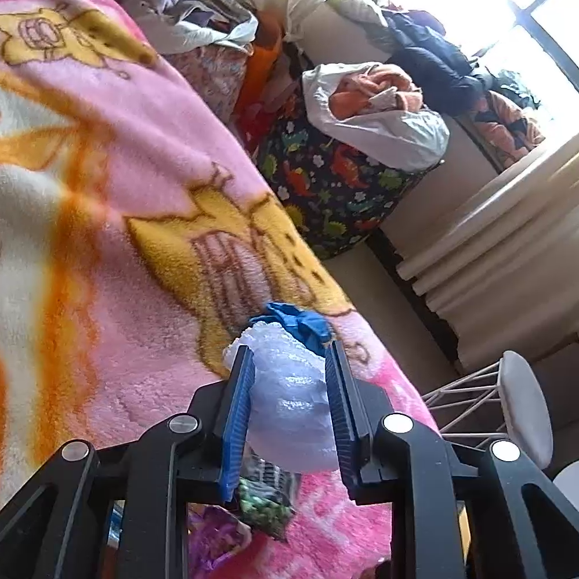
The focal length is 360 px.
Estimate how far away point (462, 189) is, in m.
1.198
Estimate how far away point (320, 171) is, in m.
1.048
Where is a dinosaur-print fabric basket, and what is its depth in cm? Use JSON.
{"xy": [336, 192], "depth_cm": 106.0}
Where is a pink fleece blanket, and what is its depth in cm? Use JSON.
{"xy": [49, 240], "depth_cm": 17.6}
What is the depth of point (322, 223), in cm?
115.0
